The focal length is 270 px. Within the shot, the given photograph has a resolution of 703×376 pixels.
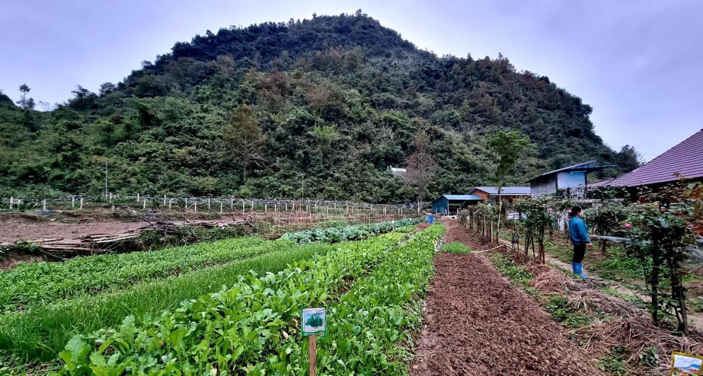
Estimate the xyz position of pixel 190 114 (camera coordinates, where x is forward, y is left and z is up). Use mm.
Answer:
(43625, 25666, 11718)

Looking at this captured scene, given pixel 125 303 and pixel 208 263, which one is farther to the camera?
pixel 208 263

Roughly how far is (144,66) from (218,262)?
91.9 m

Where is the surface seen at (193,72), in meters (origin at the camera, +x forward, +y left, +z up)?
(64.19, 37.12, 27.02)

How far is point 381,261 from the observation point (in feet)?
22.0

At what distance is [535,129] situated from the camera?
64.7 meters

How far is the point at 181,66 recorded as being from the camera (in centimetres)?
6550

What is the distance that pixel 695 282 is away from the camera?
5992 millimetres

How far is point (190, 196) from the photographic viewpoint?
95.9 ft

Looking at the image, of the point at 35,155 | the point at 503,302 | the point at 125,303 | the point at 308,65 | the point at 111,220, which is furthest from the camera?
the point at 308,65

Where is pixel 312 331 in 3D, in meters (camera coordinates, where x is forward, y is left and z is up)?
(2.02, 0.29, -1.06)

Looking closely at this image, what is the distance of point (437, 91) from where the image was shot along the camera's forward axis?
247 ft

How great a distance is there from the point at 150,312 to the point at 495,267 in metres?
8.22

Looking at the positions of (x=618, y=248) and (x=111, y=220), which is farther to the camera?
(x=111, y=220)

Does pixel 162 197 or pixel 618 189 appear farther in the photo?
pixel 162 197

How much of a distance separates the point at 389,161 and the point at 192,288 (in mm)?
45774

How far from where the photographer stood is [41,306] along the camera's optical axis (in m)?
4.28

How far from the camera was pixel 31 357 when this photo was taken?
6.65ft

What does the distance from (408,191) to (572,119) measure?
5844 centimetres

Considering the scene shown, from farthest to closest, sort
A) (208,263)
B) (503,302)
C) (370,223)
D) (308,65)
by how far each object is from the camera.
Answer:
(308,65), (370,223), (208,263), (503,302)

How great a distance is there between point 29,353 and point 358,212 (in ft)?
83.7

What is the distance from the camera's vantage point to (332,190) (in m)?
36.4

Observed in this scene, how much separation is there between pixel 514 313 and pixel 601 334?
1.04m
